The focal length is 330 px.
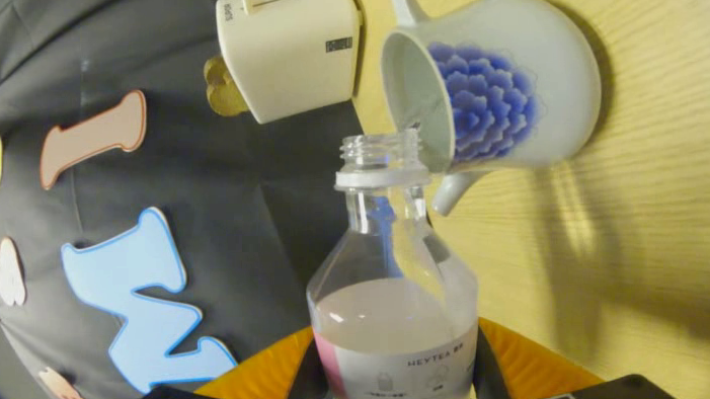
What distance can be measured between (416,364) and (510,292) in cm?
21.1

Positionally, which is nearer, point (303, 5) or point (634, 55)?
point (634, 55)

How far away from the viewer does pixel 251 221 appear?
52.9 centimetres

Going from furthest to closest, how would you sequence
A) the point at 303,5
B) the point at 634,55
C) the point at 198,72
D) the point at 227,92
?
the point at 198,72
the point at 227,92
the point at 303,5
the point at 634,55

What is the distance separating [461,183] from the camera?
133mm

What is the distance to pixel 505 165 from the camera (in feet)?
0.375

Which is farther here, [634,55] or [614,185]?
[614,185]

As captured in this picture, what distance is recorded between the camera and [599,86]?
8.7 cm

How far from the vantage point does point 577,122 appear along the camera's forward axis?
0.092 metres

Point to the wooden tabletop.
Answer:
(701,149)

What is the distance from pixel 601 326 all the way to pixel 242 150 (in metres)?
0.563

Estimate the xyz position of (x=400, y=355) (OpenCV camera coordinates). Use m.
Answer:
(0.012, 0.052, 0.084)

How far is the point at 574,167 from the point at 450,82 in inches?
3.71

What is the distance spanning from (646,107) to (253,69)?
0.393 meters

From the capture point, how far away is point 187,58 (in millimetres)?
559

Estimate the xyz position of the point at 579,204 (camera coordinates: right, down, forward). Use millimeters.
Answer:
(114, 4, 136)

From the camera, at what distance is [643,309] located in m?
0.102

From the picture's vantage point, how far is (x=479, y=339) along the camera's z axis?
0.113 meters
